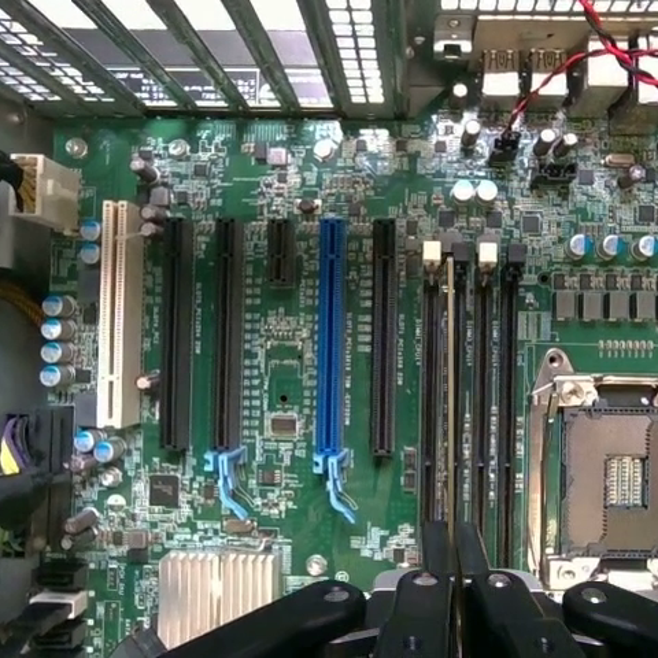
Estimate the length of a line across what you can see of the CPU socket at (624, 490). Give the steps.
Actual size ≈ 7.8 cm
Edges: (623, 572), (627, 375)
Size in the image = √((627 − 623)² + (572 − 375)²) = 197 px
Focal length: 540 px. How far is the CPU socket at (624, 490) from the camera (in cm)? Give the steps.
Distance from the camera = focal length × actual size / size in the image = 540 × 7.8 / 197 = 21.4 cm
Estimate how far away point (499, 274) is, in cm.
21.5
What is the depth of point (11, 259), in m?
0.205
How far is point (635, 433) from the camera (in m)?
0.214
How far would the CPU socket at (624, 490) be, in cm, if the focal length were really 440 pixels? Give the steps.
Distance from the camera = focal length × actual size / size in the image = 440 × 7.8 / 197 = 17.4 cm
